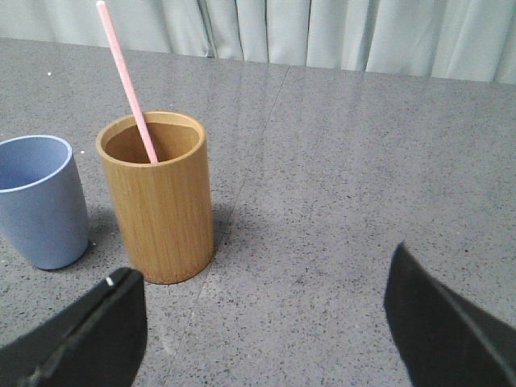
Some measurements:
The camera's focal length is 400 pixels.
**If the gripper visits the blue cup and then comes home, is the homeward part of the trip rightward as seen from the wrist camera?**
Yes.

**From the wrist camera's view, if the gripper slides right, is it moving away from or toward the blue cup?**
Away from.

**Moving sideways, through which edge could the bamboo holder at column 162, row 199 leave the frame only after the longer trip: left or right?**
Right.

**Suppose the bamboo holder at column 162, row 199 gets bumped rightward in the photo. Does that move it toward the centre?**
Yes.

